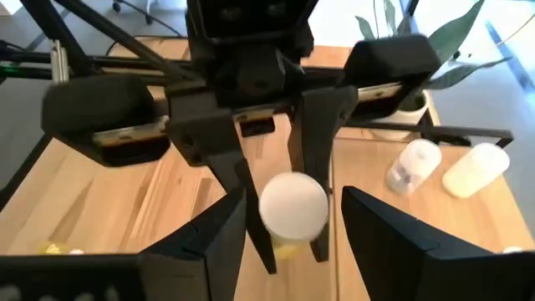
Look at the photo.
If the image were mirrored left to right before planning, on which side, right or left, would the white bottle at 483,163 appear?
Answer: left
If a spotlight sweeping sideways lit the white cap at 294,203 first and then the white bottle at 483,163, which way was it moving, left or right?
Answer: right
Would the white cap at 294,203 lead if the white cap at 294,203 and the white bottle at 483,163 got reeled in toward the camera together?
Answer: yes
